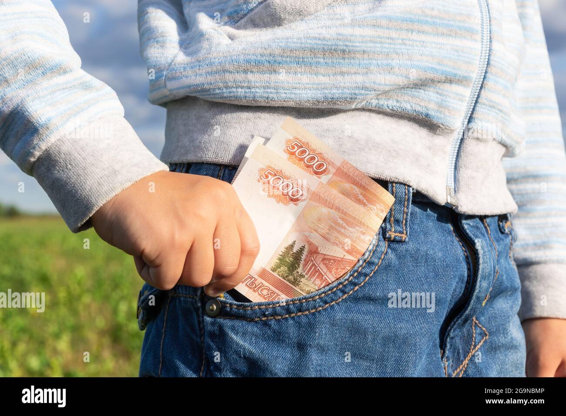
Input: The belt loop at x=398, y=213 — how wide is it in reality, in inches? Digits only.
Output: 0.5
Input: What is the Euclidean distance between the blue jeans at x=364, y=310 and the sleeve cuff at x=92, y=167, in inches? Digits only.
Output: 6.4
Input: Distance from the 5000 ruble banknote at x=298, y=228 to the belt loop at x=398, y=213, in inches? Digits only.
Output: 2.3
